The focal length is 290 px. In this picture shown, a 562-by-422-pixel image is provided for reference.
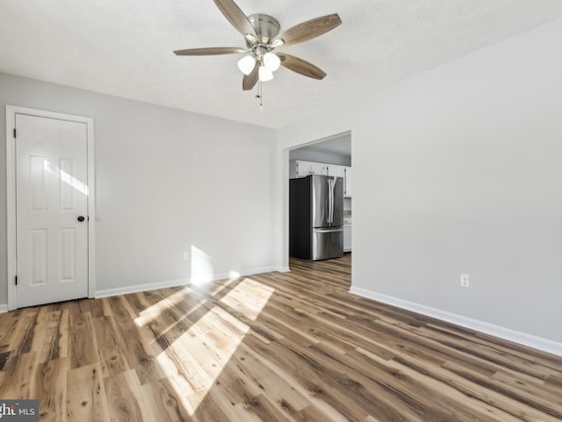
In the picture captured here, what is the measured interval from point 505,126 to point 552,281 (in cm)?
126

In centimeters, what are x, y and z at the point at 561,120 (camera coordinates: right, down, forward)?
(206, -67, 210)

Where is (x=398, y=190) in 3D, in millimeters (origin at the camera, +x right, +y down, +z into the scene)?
(1288, -226, 3171)

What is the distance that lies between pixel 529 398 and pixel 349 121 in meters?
3.10

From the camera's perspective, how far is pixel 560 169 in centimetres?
211

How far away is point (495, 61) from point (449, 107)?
460mm

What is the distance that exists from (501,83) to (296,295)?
9.59 ft

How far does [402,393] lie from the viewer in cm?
166

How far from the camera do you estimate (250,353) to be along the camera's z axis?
2143mm

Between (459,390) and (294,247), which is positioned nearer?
(459,390)

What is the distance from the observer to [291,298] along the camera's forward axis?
344 cm

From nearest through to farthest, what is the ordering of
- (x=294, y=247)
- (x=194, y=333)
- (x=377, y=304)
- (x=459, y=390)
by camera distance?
(x=459, y=390) < (x=194, y=333) < (x=377, y=304) < (x=294, y=247)

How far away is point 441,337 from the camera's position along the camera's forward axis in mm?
2393

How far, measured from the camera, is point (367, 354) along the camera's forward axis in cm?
211

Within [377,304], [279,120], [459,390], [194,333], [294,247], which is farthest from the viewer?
[294,247]

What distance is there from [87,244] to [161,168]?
4.17 ft

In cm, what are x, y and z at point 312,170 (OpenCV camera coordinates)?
(73, -93, 668)

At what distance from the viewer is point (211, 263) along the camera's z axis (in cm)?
436

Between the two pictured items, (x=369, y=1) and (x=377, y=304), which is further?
(x=377, y=304)

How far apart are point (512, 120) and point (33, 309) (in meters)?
4.91

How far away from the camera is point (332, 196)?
628 centimetres

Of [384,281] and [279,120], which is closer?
[384,281]

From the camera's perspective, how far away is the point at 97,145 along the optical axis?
3.54 meters
